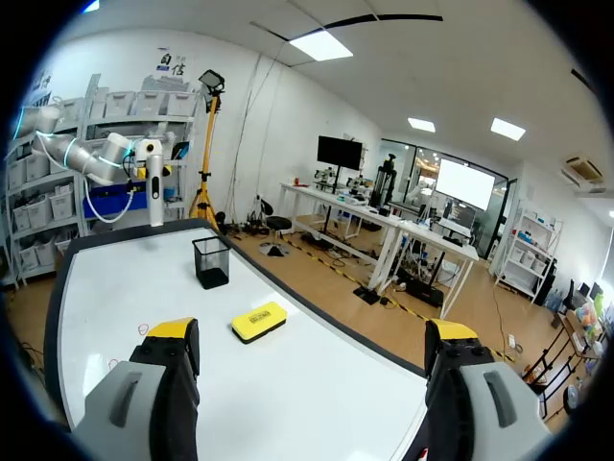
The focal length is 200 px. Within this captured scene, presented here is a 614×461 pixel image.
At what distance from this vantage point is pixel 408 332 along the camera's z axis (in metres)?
1.413

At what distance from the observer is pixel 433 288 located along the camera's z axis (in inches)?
80.32

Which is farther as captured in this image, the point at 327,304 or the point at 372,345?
the point at 327,304

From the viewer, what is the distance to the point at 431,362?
0.213 feet

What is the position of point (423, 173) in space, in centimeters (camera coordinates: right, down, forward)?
(313.5, -173.6, 489.2)

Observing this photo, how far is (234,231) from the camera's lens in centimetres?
265.0

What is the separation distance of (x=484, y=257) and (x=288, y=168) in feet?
18.145

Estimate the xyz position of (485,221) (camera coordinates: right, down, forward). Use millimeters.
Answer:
(4686, -370, 3950)

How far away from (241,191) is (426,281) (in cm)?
279.4

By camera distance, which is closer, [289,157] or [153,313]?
[153,313]

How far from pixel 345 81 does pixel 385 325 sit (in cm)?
365.1

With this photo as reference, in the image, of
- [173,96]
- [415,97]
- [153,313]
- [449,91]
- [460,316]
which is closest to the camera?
[153,313]

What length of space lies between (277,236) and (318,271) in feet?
2.989

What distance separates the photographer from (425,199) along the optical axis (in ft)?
8.850

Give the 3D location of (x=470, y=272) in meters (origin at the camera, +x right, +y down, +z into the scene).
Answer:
(2.922, 0.684, 2.846)

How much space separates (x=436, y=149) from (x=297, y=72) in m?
4.282

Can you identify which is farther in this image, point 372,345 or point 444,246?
point 444,246

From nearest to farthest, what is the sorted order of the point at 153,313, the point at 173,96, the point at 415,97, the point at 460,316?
the point at 153,313
the point at 173,96
the point at 460,316
the point at 415,97

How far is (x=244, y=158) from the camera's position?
8.407 ft

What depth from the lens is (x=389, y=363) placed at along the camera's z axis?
31.6cm

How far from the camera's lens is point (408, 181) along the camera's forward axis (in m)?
5.169

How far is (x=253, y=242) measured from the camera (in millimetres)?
2503

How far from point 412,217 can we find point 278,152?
8.827ft
